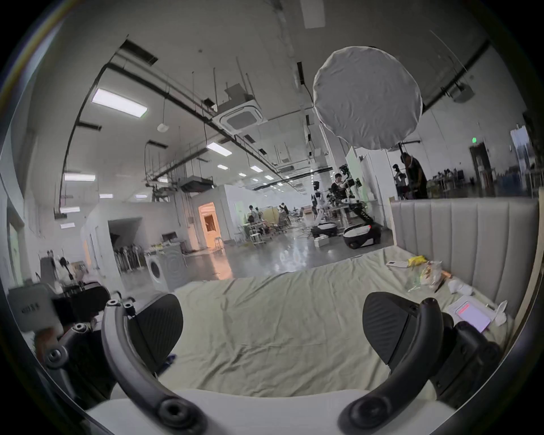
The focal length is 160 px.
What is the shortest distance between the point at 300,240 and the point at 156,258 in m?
3.873

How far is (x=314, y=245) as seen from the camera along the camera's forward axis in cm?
383.7

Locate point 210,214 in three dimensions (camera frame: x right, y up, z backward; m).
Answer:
(-3.074, 0.170, -7.661)

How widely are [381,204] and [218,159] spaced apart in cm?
780.8

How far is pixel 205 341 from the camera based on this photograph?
528 mm

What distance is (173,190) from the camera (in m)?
6.942

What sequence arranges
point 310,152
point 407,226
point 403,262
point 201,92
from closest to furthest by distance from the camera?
point 403,262 → point 407,226 → point 201,92 → point 310,152

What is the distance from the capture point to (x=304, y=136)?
24.574 feet

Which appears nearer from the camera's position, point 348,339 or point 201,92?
point 348,339

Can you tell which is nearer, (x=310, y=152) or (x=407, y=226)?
(x=407, y=226)

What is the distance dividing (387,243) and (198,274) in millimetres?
4003

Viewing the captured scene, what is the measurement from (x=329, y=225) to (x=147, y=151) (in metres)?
8.077

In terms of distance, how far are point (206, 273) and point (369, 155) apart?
4620mm

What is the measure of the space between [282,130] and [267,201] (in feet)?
12.090

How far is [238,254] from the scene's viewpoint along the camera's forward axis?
4.923 metres

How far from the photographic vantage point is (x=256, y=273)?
2.840 m

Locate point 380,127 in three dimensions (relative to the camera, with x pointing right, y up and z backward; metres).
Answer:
(0.809, 0.676, -0.904)

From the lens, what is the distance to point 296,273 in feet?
3.824

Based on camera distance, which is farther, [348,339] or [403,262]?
[403,262]

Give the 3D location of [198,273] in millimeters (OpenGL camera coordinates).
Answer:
(-1767, -1356, -3463)

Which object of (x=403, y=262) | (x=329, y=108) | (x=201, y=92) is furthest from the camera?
(x=201, y=92)

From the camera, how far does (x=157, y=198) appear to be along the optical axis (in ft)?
21.440

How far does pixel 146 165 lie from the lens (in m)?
6.174
